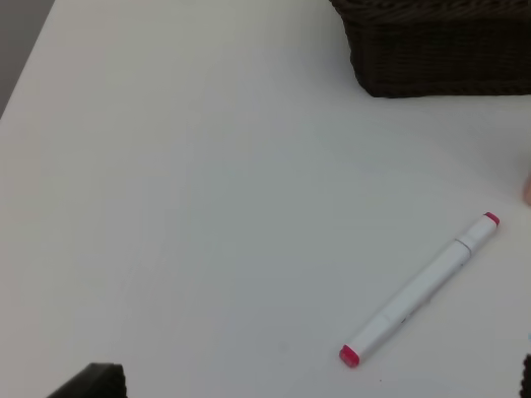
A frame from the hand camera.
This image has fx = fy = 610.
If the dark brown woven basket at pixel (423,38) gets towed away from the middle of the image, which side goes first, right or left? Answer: Right
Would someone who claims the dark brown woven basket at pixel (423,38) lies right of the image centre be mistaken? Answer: No
